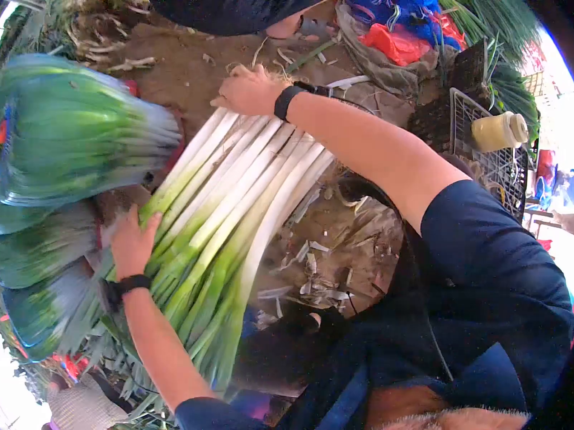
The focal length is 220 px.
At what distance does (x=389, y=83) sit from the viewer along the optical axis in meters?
0.648

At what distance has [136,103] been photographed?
443mm

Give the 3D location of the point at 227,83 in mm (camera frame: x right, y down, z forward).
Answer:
(-108, -253, 356)

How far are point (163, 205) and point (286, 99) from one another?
0.956 ft

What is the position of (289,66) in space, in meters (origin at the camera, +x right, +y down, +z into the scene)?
(0.024, -0.549, 0.683)

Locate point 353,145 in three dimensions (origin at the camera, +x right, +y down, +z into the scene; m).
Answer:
(0.085, -0.085, 0.255)

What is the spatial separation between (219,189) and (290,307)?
574mm

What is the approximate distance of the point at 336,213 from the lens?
0.767m

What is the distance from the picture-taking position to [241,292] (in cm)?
37.0

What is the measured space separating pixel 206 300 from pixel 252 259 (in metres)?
0.117

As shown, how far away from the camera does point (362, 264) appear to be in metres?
0.788

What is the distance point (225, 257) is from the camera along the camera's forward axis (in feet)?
1.232

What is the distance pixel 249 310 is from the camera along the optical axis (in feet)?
2.630

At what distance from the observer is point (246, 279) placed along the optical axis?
0.371 m

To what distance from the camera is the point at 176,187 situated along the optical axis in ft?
1.241
